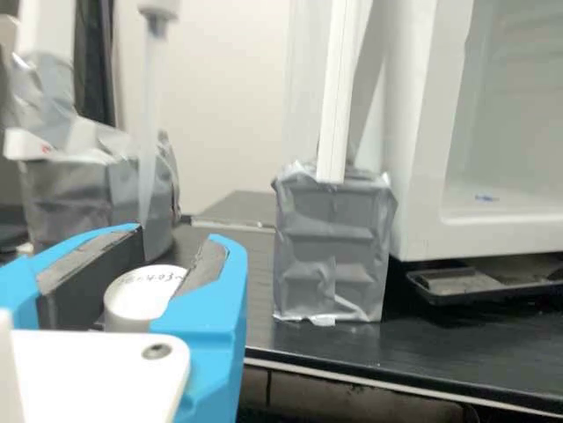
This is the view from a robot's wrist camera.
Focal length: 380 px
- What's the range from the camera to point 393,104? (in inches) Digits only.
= 12.8
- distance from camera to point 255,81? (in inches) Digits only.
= 42.1
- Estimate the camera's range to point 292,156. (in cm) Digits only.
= 56.2
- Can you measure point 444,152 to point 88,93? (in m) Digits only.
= 1.133
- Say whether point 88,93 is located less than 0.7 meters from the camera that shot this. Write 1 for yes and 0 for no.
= 0
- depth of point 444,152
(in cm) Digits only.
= 30.7
